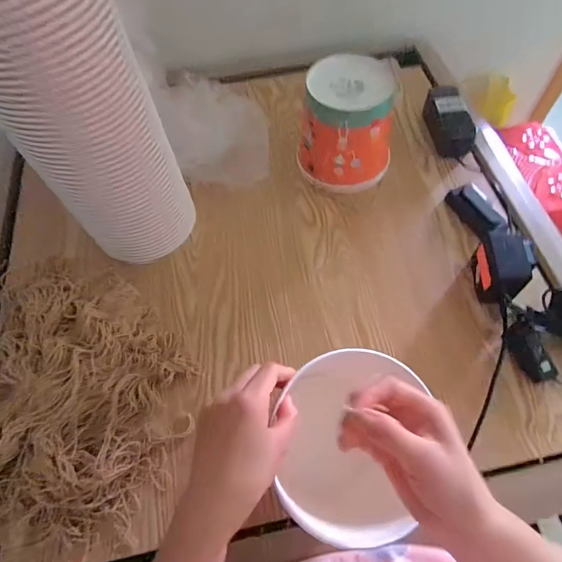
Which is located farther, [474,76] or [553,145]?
[474,76]

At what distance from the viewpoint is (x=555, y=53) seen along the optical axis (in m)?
1.057

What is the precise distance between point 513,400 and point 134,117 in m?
0.608

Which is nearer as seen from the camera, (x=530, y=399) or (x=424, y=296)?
(x=530, y=399)

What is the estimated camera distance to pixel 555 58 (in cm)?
106.3

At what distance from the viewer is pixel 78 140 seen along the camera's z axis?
46.8 cm

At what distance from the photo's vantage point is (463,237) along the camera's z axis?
1.898 ft

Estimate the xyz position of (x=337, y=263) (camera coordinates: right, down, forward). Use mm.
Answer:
(88, -27, 579)

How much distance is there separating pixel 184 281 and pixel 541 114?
4.083 ft

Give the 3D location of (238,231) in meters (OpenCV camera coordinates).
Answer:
(-0.068, -0.079, 0.626)

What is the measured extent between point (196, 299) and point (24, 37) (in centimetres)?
33.9

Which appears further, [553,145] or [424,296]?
[553,145]

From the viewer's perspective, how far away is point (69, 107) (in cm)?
44.9

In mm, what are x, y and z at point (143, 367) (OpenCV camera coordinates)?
(-174, 111, 482)

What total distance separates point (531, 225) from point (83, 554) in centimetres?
75.5

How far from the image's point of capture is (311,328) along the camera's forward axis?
527mm

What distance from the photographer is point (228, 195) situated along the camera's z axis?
0.652 m

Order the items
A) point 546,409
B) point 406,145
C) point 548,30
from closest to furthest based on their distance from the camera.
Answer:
1. point 546,409
2. point 406,145
3. point 548,30

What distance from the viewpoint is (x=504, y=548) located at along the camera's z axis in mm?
236

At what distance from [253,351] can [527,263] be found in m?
0.377

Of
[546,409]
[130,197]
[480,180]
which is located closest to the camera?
[546,409]

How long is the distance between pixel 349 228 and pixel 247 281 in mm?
184

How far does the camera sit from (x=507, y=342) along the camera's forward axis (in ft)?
1.581
